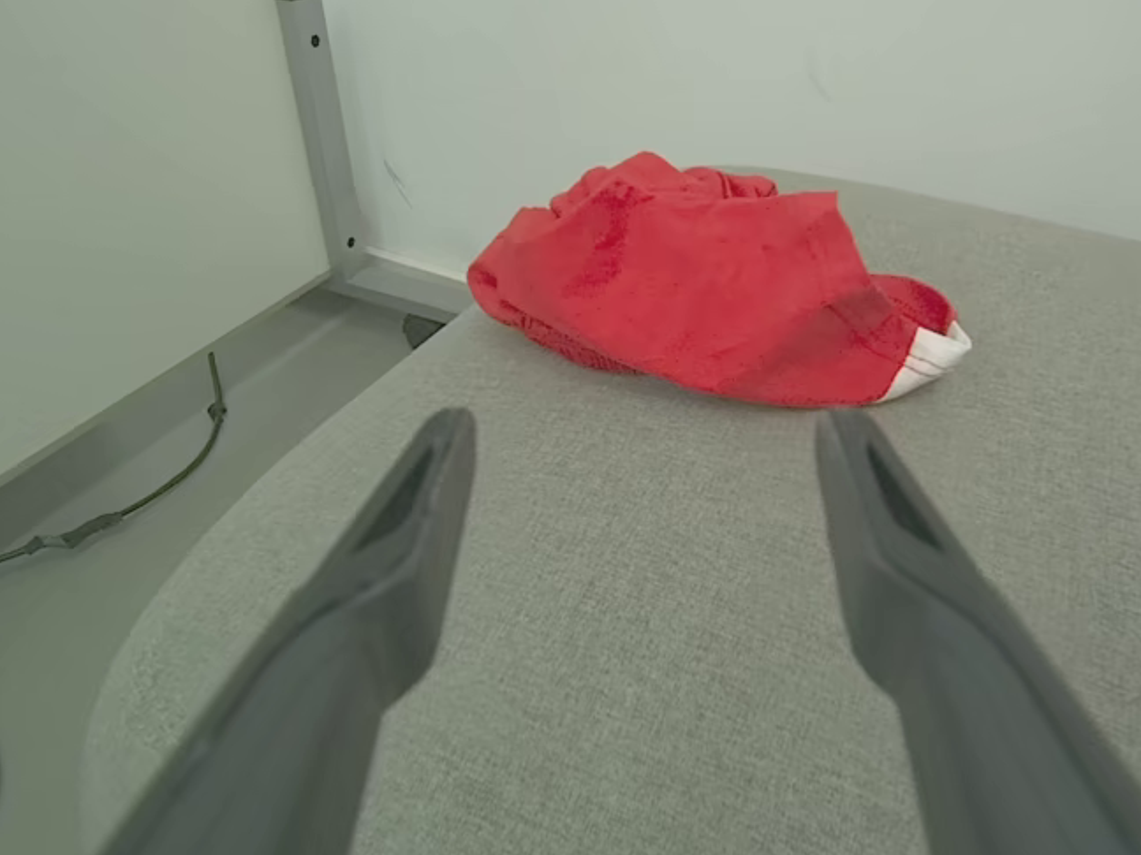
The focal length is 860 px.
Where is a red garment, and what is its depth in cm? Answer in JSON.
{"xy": [708, 280], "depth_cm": 33.7}
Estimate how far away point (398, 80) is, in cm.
87.2
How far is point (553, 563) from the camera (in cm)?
28.6
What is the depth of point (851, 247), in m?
0.304
